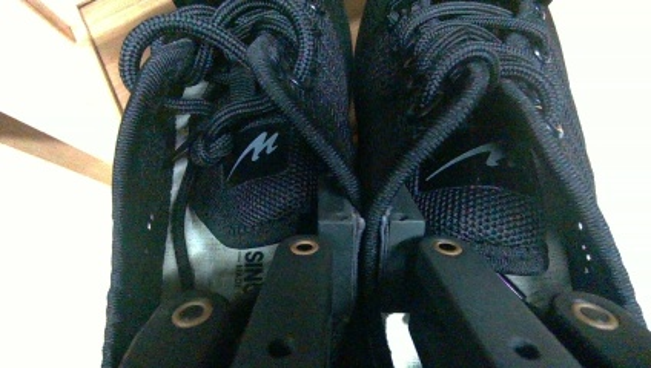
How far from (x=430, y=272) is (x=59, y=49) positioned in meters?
0.274

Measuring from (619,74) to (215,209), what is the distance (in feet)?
0.827

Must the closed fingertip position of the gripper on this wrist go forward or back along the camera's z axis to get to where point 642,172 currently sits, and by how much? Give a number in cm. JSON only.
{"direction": "forward", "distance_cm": 7.4}

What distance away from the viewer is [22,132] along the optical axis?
5.42 inches

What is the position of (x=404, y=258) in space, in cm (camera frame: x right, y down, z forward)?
(1.9, 1.8, 8.0)

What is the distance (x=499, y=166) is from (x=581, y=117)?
0.153 meters

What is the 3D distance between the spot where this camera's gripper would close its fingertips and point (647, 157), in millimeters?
192

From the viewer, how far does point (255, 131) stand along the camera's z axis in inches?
4.15

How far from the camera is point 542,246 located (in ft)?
0.294

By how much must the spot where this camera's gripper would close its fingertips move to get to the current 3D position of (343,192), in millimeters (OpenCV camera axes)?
(-5, -5, -23)

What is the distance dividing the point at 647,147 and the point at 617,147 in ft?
0.050

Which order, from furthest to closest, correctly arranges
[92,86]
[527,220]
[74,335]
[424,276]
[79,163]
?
1. [92,86]
2. [74,335]
3. [79,163]
4. [527,220]
5. [424,276]

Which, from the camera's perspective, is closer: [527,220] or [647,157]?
[527,220]

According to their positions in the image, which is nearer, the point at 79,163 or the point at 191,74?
the point at 191,74

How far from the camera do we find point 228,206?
0.101 m

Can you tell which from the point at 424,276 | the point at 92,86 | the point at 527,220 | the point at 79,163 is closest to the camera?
the point at 424,276

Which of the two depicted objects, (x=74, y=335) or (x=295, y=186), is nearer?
(x=295, y=186)

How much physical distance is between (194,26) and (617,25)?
0.265 metres

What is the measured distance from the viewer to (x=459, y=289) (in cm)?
6.1

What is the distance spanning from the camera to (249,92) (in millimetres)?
106

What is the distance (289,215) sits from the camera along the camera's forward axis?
0.317 ft

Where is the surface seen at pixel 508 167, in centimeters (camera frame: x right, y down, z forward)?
(5.2, -0.5, 9.5)

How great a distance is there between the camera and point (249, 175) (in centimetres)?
10.3

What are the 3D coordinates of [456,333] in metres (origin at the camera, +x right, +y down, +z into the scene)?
(0.022, 0.025, 0.056)

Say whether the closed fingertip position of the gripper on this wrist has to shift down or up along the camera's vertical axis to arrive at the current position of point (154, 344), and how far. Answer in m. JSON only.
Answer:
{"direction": "down", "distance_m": 0.018}

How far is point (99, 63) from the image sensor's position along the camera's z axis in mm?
233

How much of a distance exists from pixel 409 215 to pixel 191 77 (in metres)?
0.075
